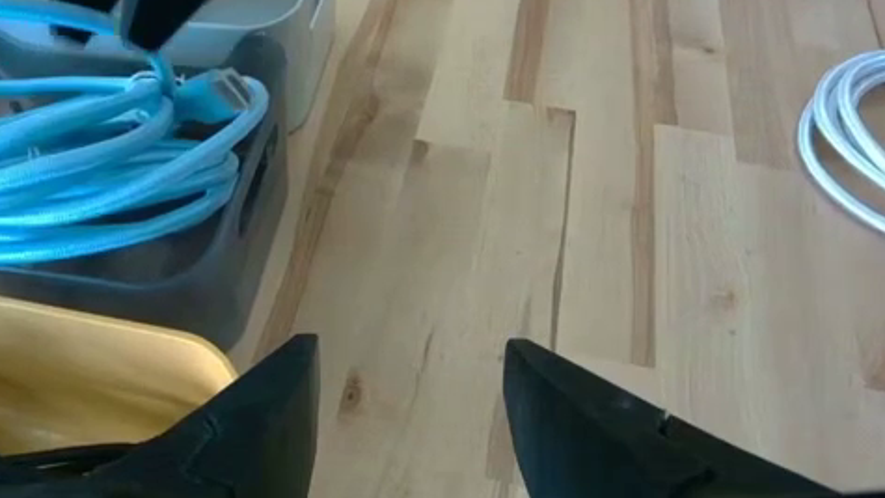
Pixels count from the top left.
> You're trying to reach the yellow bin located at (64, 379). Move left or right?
Left
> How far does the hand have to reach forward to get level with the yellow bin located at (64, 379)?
About 4.3in
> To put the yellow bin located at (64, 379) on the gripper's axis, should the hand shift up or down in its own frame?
Down
